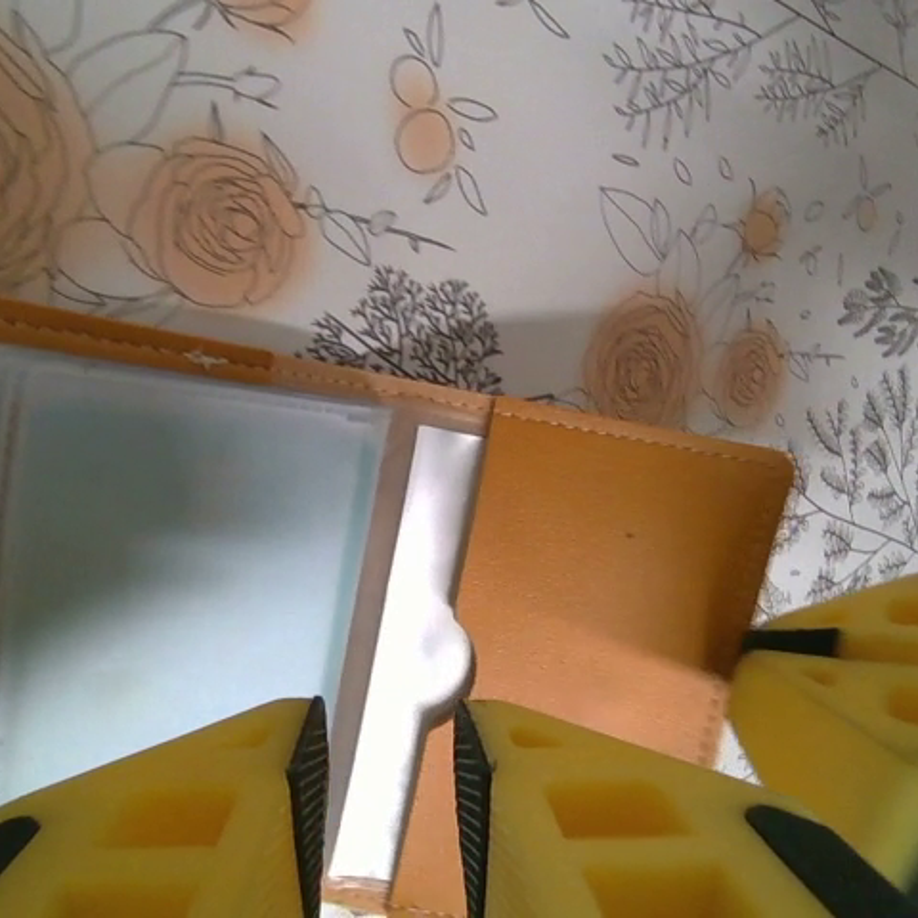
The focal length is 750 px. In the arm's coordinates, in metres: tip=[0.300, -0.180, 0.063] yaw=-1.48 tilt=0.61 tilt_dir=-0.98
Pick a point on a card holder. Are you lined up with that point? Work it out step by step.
Card holder: pixel (117, 534)
Going straight down, the gripper lands at: (275, 635)
Offset right in the image ≈ -0.024 m
Offset up in the image ≈ 0.021 m
Image right, in the arm's axes = (cos(yaw), sin(yaw)) = (cos(-1.48), sin(-1.48)) = (0.091, -0.996)
Image up, in the arm's axes = (-sin(yaw), cos(yaw)) = (0.996, 0.091)
Move = offset right × image right + offset up × image up = -0.024 × (0.091, -0.996) + 0.021 × (0.996, 0.091) = (0.019, 0.026) m
Goal = tip + move = (0.300, -0.180) + (0.019, 0.026) = (0.319, -0.154) m
Length of the move = √(0.019² + 0.026²) = 0.032 m
Lined up (within 0.02 m)? 0.032 ≥ 0.02, so no
